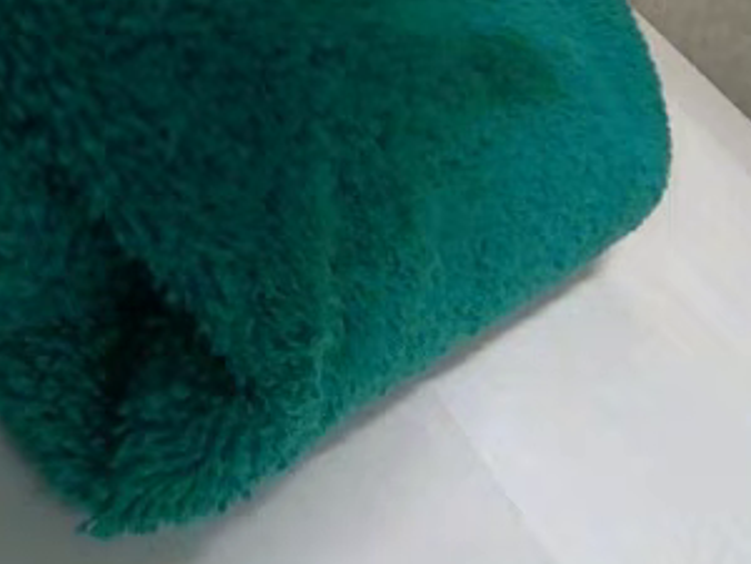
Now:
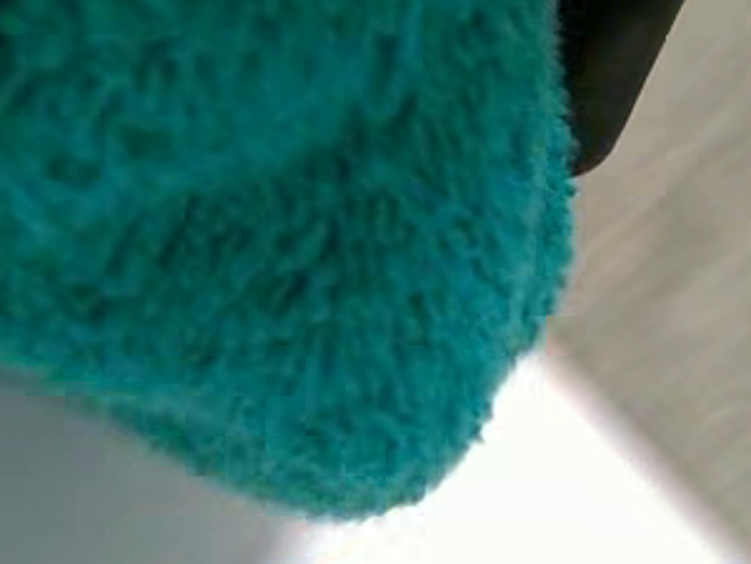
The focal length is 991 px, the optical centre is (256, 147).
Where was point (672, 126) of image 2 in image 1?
out of view
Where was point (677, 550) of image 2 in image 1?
out of view
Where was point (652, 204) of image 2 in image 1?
out of view
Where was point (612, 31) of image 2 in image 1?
moved
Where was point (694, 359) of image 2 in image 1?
out of view
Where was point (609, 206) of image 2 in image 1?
out of view
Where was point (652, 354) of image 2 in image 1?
out of view
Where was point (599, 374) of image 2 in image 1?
out of view
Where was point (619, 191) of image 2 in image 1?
out of view
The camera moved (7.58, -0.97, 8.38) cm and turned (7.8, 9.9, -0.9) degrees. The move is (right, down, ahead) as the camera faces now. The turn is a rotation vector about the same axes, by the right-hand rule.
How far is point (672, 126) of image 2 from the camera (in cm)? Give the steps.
Match in image 1: out of view, so can't triangulate
Estimated depth: about 56.9 cm
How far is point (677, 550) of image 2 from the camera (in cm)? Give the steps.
Match in image 1: out of view, so can't triangulate
Estimated depth: about 47.3 cm
